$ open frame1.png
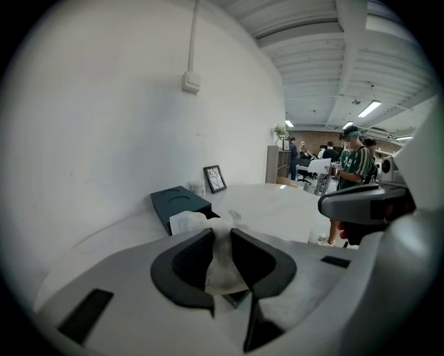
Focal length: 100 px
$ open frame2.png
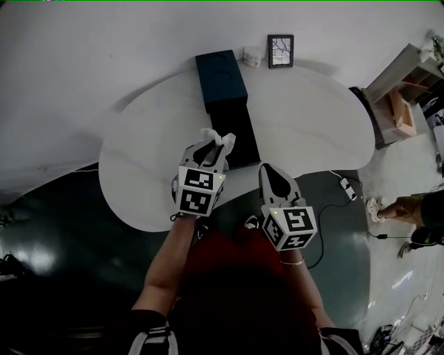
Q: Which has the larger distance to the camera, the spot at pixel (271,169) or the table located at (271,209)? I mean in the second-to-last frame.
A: The spot at pixel (271,169)
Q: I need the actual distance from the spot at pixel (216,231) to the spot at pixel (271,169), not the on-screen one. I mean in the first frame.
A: 1.263 m
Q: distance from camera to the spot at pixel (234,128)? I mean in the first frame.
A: 0.697 m
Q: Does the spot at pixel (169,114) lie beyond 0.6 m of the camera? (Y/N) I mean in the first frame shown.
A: N
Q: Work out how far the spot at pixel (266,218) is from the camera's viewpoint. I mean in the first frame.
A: 0.357 m
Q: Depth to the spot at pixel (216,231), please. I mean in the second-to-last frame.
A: 0.103 m
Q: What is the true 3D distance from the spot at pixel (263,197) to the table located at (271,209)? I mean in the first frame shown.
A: 0.119 m
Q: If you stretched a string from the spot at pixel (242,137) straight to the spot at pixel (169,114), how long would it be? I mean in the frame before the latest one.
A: 0.565 m
